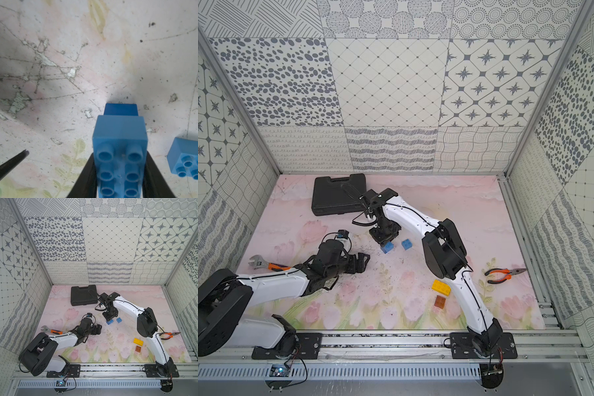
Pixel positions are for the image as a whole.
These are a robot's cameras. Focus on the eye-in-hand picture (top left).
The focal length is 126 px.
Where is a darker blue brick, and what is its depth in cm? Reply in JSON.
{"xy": [120, 109], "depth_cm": 12.0}
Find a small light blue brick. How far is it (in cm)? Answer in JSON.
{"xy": [189, 156], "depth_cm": 12.8}
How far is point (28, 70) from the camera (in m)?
0.121
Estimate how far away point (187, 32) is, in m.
0.098
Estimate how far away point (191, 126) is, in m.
0.134
